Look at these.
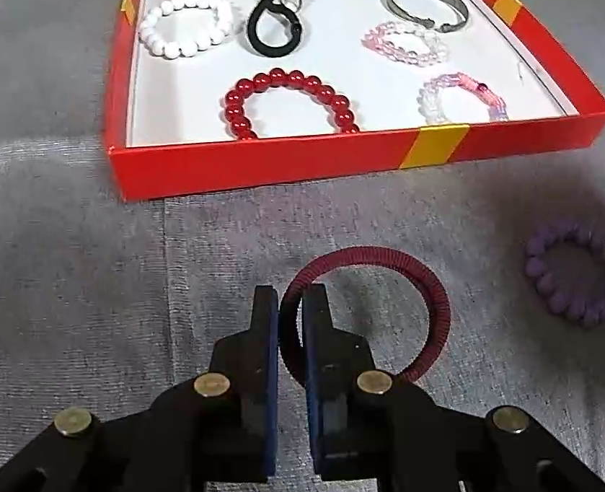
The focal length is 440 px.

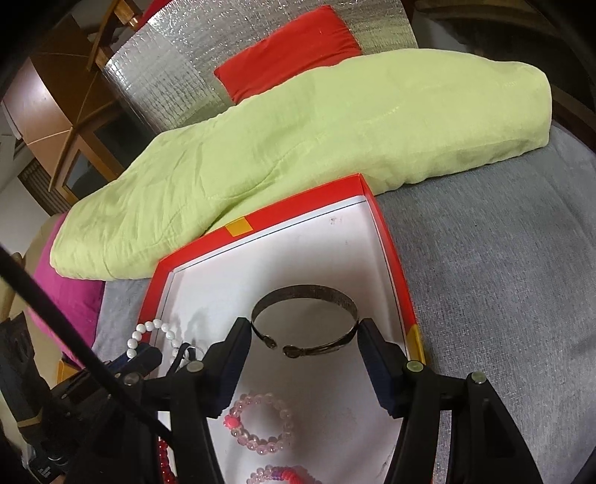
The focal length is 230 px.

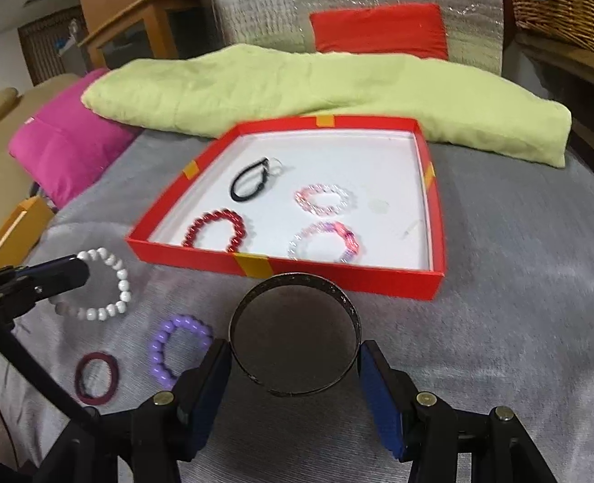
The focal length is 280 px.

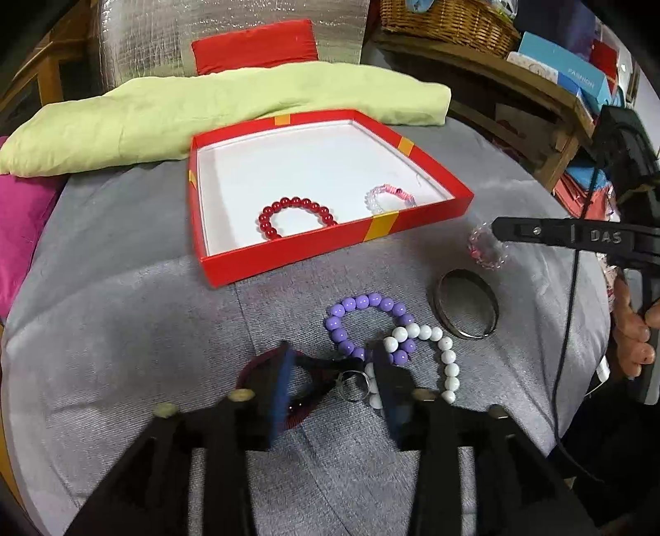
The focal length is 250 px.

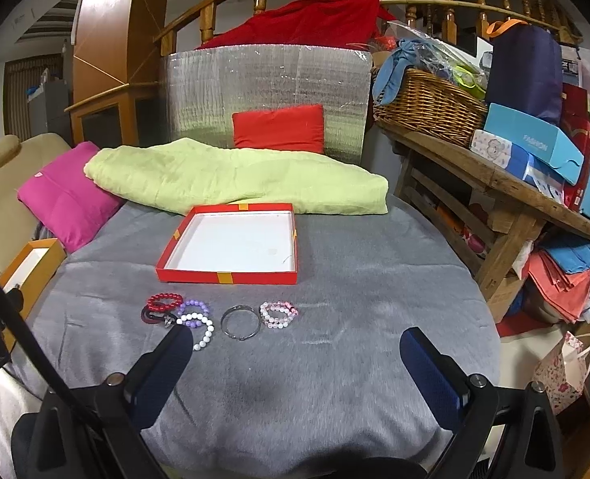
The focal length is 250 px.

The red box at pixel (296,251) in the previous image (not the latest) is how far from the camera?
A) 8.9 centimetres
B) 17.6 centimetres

B

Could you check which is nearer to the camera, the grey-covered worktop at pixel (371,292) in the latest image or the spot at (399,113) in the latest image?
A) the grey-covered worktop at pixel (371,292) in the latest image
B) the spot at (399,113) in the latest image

A

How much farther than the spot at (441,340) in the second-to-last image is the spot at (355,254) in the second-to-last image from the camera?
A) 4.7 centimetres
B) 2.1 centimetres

A

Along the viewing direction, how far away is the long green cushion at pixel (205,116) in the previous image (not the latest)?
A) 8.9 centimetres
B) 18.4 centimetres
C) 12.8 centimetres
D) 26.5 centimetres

D

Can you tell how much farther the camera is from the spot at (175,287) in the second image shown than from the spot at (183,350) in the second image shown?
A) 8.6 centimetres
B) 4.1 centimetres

A

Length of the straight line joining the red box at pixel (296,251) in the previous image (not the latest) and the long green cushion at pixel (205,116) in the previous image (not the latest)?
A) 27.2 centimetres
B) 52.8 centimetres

A

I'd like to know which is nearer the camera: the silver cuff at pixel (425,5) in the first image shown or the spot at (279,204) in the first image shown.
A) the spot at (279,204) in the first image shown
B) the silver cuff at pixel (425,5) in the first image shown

A

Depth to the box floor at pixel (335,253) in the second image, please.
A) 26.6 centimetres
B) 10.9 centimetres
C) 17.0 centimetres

C

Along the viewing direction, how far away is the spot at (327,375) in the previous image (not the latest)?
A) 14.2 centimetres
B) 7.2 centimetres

A

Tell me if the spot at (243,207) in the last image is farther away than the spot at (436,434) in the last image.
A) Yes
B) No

A

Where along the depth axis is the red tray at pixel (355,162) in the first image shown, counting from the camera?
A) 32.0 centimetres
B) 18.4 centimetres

B

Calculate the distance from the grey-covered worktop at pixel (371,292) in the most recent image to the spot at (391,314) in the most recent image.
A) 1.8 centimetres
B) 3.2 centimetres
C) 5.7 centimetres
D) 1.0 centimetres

C

